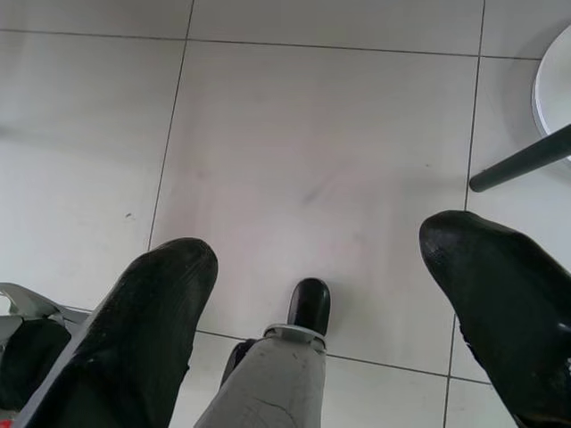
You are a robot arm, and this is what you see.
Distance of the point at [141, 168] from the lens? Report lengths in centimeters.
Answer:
roughly 70.8 centimeters
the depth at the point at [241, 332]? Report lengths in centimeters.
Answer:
roughly 63.3 centimeters
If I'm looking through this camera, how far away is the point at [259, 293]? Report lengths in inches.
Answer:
roughly 25.0 inches
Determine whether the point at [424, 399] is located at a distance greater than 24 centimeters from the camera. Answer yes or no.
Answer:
yes
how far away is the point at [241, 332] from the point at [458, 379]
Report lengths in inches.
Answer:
roughly 14.7 inches
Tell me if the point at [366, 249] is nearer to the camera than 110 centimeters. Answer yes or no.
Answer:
yes
